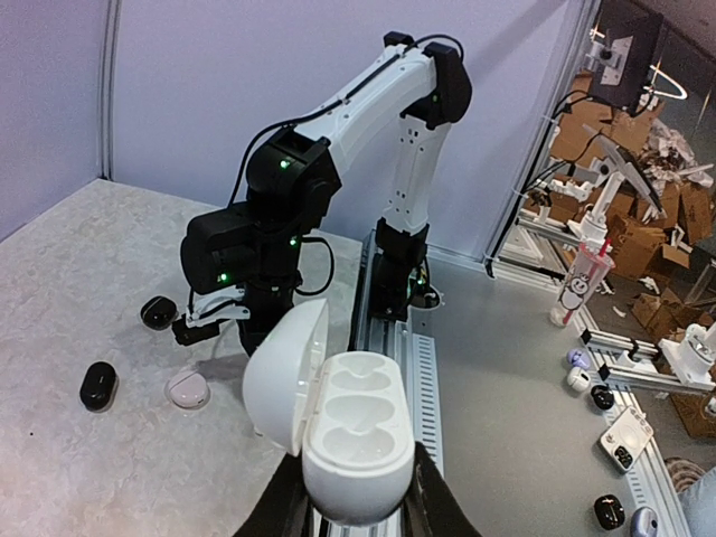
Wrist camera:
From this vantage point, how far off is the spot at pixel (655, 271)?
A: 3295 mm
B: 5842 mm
A
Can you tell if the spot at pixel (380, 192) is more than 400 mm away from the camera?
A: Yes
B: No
A
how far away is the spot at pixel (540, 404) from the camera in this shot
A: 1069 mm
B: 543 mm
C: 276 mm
B
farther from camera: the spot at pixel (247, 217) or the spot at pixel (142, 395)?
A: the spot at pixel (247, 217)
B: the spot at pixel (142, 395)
B
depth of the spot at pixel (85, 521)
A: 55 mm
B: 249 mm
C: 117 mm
B
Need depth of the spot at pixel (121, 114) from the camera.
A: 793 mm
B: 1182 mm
A
